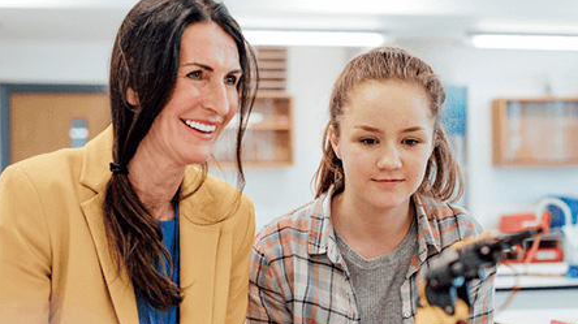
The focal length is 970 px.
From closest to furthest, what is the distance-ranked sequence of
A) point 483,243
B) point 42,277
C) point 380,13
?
point 483,243 → point 42,277 → point 380,13

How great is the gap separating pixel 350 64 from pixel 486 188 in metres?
6.44

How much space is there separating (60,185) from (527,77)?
713 centimetres

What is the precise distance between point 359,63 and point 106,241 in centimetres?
60

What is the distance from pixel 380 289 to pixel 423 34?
5877 mm

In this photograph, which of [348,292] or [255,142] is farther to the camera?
[255,142]

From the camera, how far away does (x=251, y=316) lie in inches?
69.0

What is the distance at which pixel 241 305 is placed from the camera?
1.69m

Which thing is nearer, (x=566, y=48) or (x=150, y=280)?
(x=150, y=280)

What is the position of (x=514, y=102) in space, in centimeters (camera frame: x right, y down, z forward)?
(187, -50, 798)

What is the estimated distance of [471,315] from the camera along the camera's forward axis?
1.70m

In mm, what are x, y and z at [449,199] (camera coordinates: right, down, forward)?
(321, 75, 1926)

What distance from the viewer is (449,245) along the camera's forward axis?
1.79 meters

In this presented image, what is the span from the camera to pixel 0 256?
1.51m

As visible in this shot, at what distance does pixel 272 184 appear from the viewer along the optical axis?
8.16 metres

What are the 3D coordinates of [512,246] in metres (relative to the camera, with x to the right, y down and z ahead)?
(0.25, 0.09, 1.05)

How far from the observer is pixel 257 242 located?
1799 mm

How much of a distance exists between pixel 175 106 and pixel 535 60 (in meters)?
7.08

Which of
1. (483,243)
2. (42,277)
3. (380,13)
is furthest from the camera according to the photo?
(380,13)

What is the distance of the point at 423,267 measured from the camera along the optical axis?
176 centimetres

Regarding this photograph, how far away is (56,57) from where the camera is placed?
26.1ft

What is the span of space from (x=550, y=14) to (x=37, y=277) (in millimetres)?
6062
